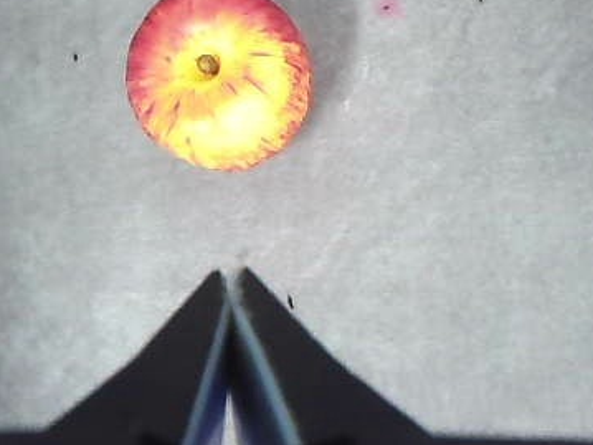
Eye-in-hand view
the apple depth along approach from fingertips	15.6 centimetres.
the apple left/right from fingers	0.5 centimetres to the left.
